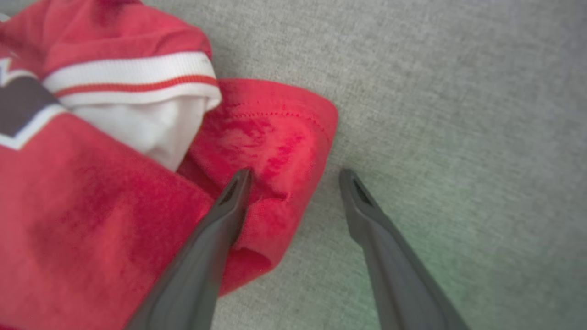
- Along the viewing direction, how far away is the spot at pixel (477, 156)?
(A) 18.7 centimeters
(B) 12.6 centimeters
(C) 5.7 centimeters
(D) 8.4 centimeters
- (D)
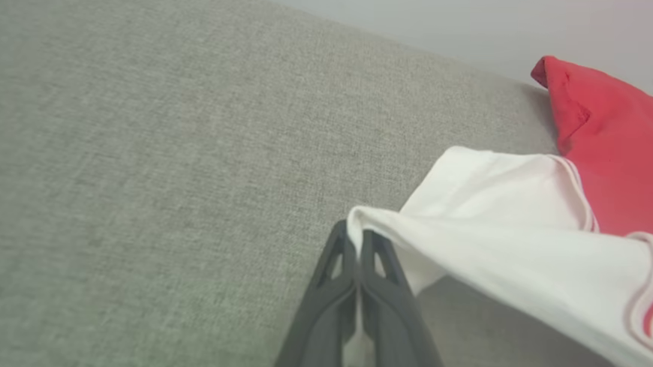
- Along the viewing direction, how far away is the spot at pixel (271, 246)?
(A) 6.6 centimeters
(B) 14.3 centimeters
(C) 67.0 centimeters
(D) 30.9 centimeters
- (B)
